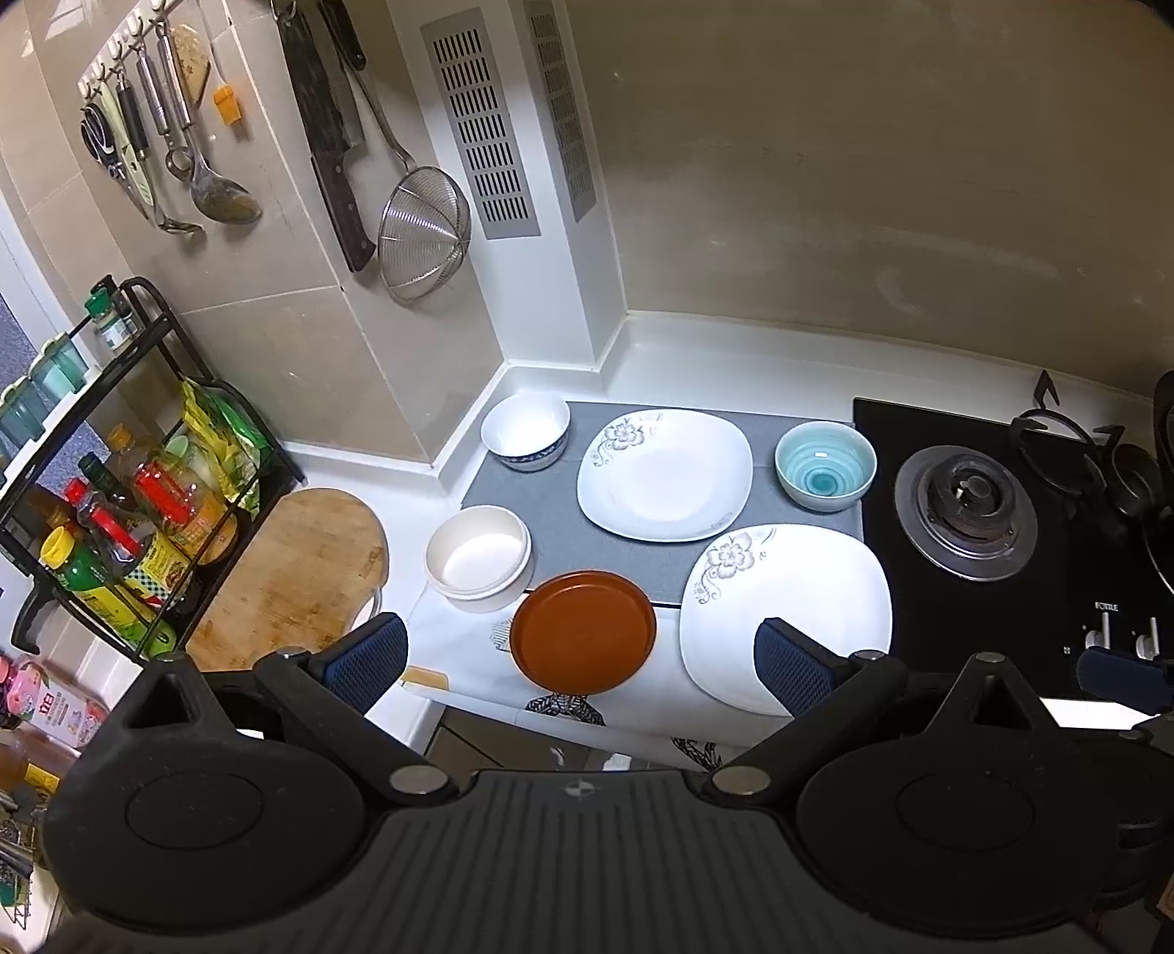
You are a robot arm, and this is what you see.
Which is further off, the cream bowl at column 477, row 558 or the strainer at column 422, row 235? The cream bowl.
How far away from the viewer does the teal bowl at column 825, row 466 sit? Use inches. 24.7 in.
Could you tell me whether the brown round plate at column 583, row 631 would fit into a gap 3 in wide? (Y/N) N.
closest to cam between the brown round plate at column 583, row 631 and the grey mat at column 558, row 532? The brown round plate.
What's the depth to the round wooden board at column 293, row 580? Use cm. 67.7 cm.
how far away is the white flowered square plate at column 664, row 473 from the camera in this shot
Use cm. 67.8 cm.
